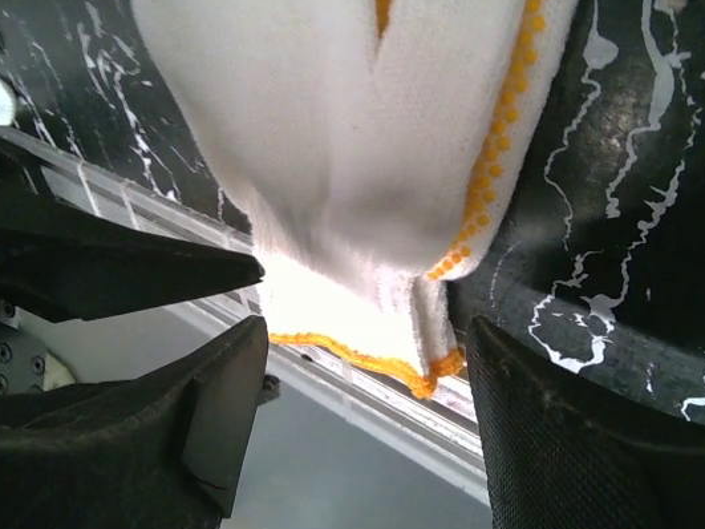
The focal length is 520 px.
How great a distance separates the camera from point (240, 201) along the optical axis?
0.196 metres

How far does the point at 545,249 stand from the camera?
0.476 ft

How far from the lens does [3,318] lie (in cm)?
16.6

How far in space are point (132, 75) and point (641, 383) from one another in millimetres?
235

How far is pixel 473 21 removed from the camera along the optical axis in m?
0.111

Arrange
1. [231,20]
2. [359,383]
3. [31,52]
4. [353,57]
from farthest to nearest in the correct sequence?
1. [31,52]
2. [359,383]
3. [231,20]
4. [353,57]

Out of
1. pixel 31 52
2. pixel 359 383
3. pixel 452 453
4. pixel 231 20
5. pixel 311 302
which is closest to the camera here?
pixel 231 20

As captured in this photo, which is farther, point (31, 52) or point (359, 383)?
point (31, 52)

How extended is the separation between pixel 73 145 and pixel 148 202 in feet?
0.229

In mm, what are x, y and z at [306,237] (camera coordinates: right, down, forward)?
(-16, -9, 179)

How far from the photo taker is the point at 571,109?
0.120 metres

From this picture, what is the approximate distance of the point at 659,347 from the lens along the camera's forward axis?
0.455 feet

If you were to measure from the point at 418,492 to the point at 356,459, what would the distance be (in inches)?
1.64

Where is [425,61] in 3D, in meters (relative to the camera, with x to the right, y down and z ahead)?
(0.017, -0.047, 0.119)

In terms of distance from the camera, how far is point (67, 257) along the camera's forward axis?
0.473 feet

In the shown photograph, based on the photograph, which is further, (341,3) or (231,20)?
(231,20)

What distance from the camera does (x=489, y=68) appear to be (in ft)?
0.367

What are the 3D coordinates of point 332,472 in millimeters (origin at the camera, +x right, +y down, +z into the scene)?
(-12, 129, 326)

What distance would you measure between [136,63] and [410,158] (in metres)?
0.158

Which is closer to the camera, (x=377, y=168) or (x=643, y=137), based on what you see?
(x=643, y=137)

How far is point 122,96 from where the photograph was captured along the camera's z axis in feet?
0.818

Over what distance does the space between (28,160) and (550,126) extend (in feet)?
1.217

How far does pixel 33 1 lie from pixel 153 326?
0.733ft
